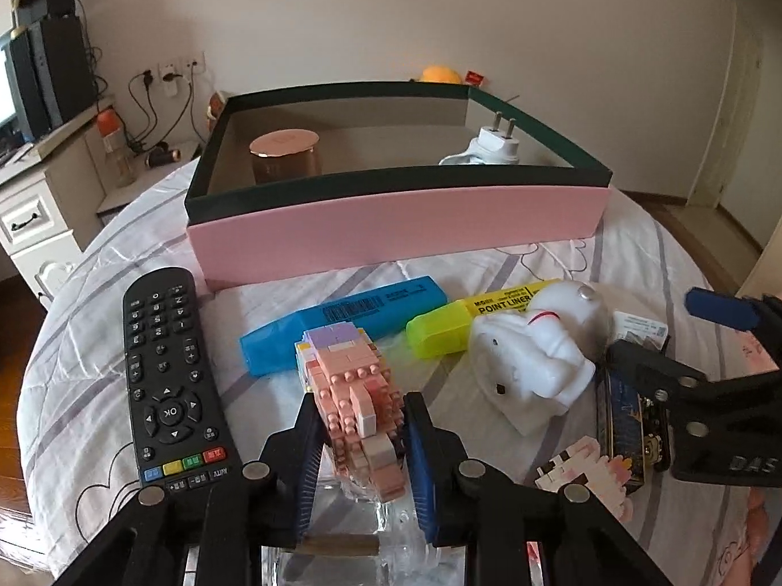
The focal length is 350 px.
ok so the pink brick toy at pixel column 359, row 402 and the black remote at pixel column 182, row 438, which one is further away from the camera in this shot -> The black remote
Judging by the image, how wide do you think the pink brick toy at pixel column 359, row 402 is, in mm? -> 23 millimetres
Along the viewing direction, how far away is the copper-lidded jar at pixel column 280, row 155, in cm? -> 18.9 centimetres
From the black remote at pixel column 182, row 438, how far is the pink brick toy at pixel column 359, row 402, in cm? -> 7.8 centimetres
